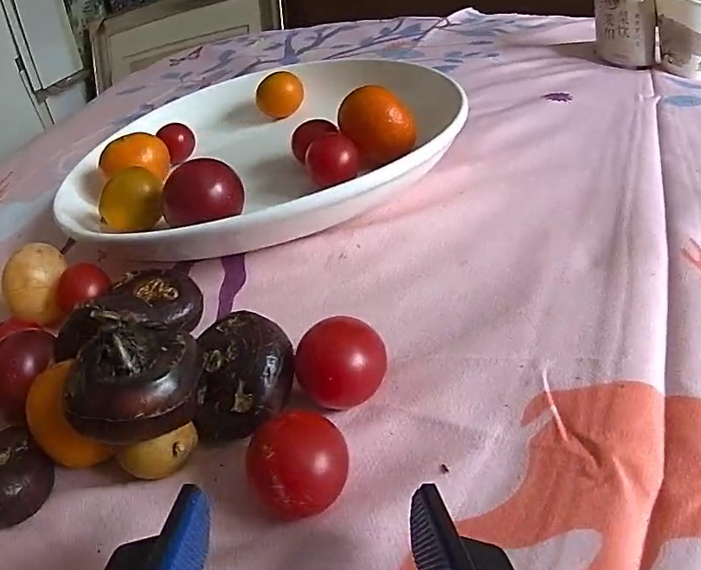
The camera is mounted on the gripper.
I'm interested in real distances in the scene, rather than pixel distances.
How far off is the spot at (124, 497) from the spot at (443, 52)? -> 52.4 cm
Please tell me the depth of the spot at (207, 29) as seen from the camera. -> 132.3 cm
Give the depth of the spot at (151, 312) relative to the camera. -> 18.1 cm
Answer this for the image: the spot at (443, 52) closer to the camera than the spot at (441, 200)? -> no
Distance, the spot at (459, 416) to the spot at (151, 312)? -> 11.2 cm
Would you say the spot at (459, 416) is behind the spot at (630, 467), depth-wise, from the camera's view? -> yes
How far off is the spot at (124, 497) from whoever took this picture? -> 14.9 cm
